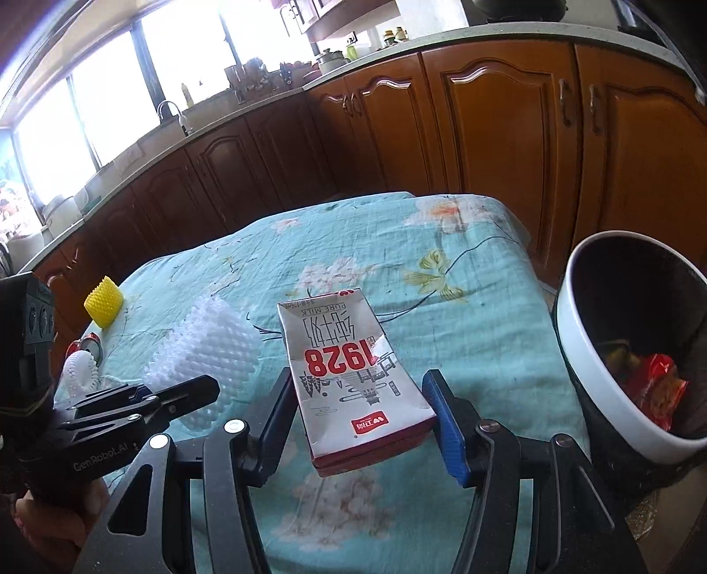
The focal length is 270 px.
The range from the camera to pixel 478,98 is 47.7 cm.
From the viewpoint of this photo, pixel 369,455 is 8.8 cm away.
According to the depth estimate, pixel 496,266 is 19.3 cm from the camera.
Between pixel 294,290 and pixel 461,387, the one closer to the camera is pixel 461,387.
